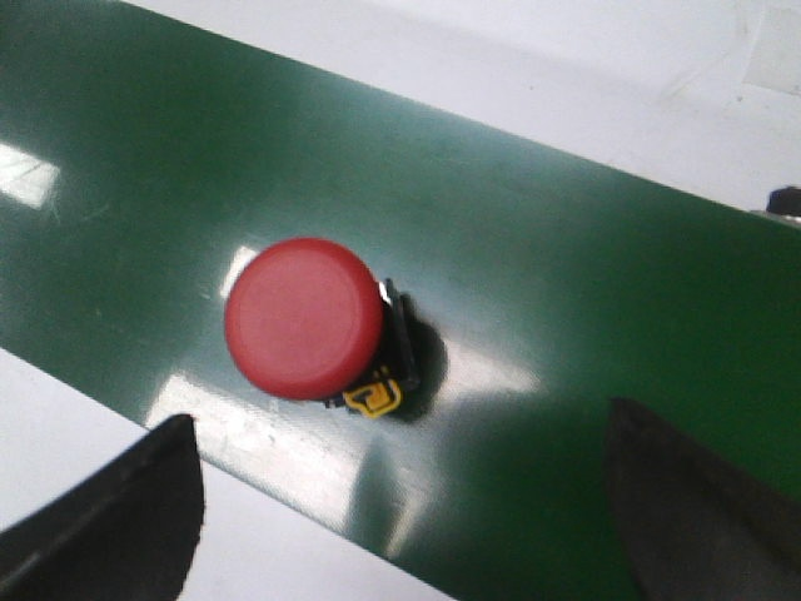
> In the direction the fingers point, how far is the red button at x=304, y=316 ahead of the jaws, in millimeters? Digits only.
30
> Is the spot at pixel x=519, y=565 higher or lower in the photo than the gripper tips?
lower
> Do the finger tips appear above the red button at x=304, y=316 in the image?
no
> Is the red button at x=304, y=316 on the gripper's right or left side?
left
